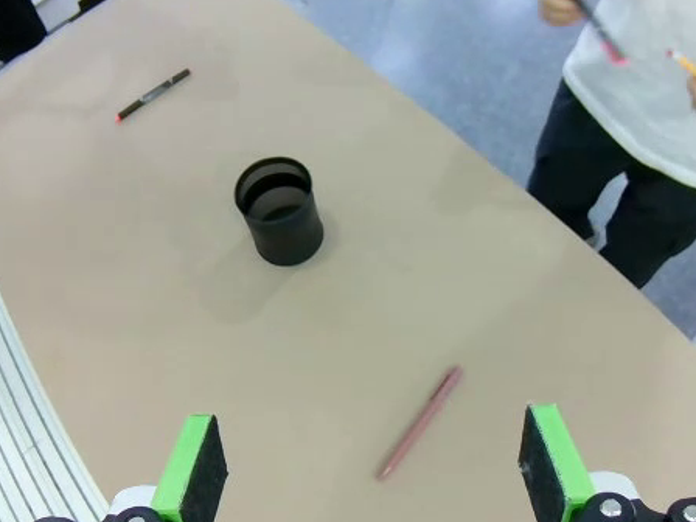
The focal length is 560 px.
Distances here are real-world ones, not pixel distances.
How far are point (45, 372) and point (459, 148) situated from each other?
0.583 meters

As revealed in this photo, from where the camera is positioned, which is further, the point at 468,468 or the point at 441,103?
the point at 441,103

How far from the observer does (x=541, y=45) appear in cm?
208.9

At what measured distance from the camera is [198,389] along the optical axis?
0.583 metres

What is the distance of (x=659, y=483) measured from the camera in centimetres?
48.9

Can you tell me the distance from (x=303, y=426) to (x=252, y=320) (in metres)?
0.132

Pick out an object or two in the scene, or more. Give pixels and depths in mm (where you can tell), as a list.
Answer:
- dark red pen (423, 421): 543 mm
- black pen (154, 95): 785 mm
- holder (281, 212)

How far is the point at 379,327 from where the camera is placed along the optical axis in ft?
1.964

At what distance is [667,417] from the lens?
1.708 feet

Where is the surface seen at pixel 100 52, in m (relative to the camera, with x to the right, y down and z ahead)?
(-0.425, -0.357, 0.857)

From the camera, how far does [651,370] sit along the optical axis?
21.47 inches

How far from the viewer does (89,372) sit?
60.0 centimetres

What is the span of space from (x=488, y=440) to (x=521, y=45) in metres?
1.962

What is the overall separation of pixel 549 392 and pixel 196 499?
0.504 m

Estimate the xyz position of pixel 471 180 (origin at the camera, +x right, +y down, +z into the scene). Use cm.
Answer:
(15.1, -9.8, 67.4)

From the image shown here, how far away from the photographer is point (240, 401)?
57.3 cm

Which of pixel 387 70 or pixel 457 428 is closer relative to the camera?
pixel 457 428

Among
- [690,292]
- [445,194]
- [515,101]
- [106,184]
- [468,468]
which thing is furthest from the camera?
[515,101]
